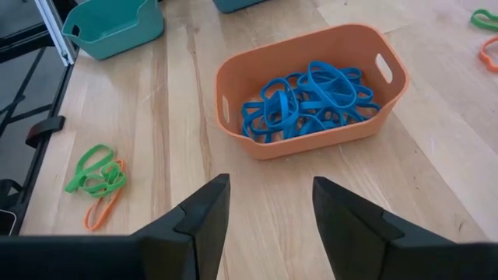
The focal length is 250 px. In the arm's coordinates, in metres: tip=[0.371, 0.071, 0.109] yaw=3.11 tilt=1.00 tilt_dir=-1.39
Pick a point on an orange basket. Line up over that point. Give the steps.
Orange basket: at (350, 45)
Going straight down, the gripper lands at: (307, 242)
Gap right in the image ≈ 0.069 m
Gap up in the image ≈ 0.172 m
Image right, in the arm's axes = (cos(yaw), sin(yaw)) = (cos(3.11), sin(3.11)) = (-1.000, 0.032)
Image up, in the arm's axes = (-sin(yaw), cos(yaw)) = (-0.032, -1.000)
Move = gap right × image right + gap up × image up = 0.069 × (-1.000, 0.032) + 0.172 × (-0.032, -1.000) = (-0.075, -0.170) m
Target = tip + move = (0.371, 0.071) + (-0.075, -0.170) = (0.296, -0.099) m
Length of the move = √((-0.075)² + (-0.170)²) = 0.186 m
Already lined up (within 0.02 m)? 0.186 ≥ 0.02, so no
